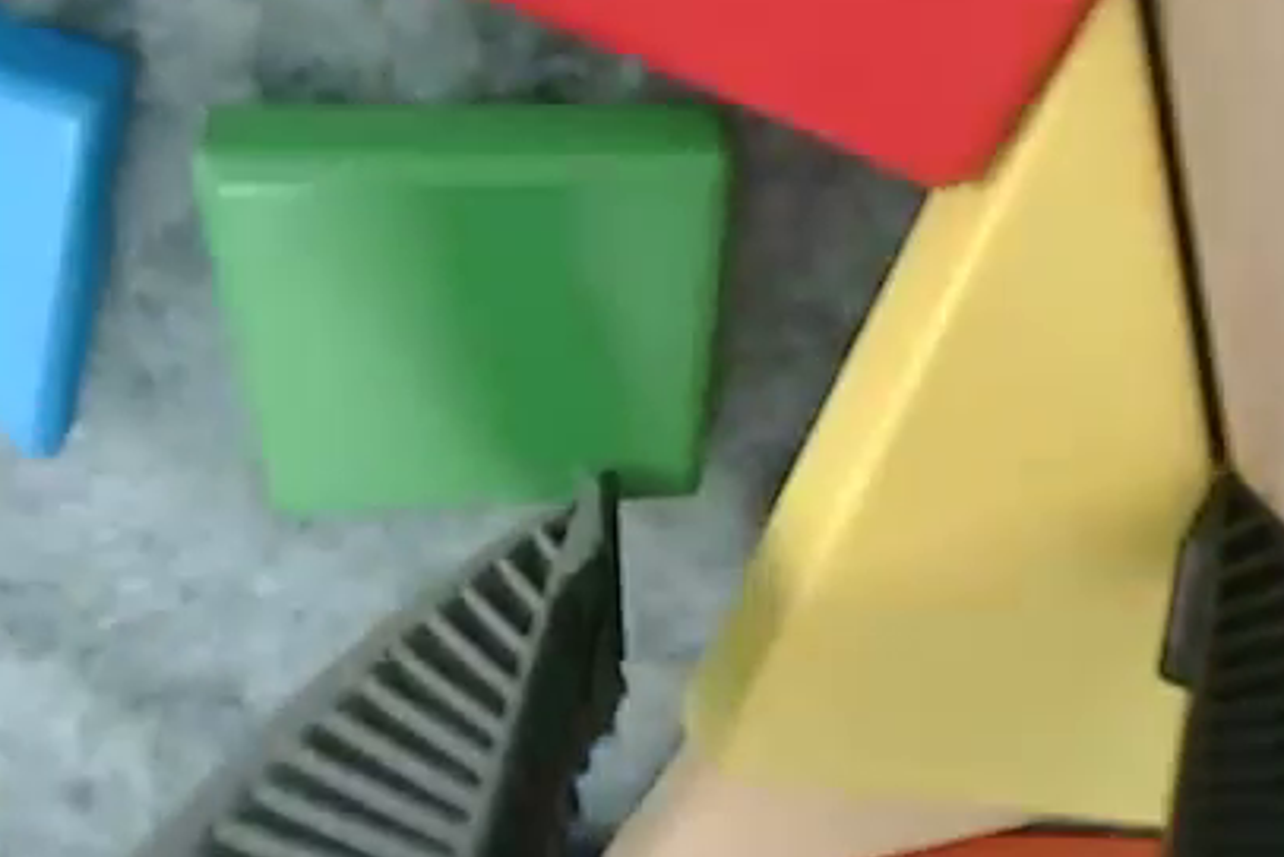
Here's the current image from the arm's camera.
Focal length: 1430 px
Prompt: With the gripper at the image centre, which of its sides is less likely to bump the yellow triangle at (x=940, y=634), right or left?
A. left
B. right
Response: A

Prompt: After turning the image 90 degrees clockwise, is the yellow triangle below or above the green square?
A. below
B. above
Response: A

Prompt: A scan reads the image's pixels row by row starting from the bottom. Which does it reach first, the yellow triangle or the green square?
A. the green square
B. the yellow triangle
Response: B

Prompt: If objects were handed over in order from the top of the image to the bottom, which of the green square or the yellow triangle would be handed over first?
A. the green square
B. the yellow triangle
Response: A

